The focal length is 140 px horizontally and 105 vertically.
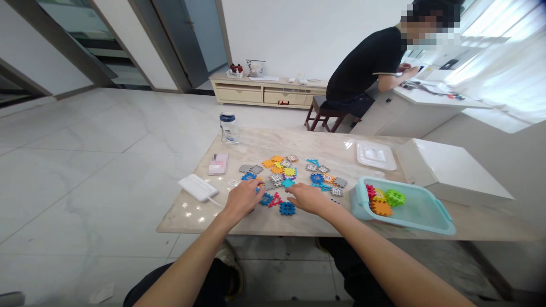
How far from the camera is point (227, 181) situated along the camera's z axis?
57.9 cm

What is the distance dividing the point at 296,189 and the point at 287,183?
0.182 metres

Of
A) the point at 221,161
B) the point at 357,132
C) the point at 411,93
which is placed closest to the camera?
the point at 221,161

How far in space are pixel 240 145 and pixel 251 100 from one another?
4.622 ft

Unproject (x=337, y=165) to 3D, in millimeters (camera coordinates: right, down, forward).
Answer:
(318, 79, 669)

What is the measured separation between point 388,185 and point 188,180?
2.504 feet

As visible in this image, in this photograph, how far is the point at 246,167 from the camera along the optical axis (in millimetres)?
628

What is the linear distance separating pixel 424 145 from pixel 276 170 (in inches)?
29.11

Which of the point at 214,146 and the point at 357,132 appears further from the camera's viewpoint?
the point at 357,132

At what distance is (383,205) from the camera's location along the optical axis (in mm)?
471

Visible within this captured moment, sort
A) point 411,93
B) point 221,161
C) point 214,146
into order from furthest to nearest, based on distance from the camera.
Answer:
1. point 411,93
2. point 214,146
3. point 221,161

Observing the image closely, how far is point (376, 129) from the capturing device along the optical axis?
1017 millimetres

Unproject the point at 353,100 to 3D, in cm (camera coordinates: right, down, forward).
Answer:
(64.3, -55.8, 104.7)

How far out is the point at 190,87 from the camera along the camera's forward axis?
218.0 centimetres

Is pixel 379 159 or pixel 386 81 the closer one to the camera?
pixel 379 159

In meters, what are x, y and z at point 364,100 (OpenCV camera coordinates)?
(0.726, -0.557, 1.042)

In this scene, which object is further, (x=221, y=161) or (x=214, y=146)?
(x=214, y=146)

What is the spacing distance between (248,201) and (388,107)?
119.3cm

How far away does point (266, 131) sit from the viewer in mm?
845

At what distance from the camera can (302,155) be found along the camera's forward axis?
0.706 meters

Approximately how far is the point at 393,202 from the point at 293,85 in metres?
1.729

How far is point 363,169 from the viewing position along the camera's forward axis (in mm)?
654

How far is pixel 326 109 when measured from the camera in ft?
4.363
